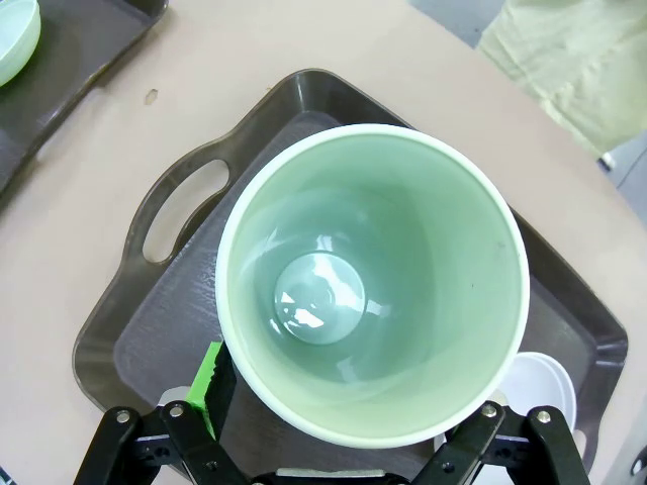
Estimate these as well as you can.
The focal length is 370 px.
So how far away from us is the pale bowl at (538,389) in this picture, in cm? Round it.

Approximately 23 centimeters.

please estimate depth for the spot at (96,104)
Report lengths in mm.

253 millimeters from the camera.

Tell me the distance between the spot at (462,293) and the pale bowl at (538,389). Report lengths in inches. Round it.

Roughly 7 inches in a straight line.

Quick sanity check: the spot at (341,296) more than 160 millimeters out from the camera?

Yep.

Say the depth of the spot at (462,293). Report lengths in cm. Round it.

Estimated at 13 centimeters.

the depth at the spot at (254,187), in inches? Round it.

Close to 4 inches.

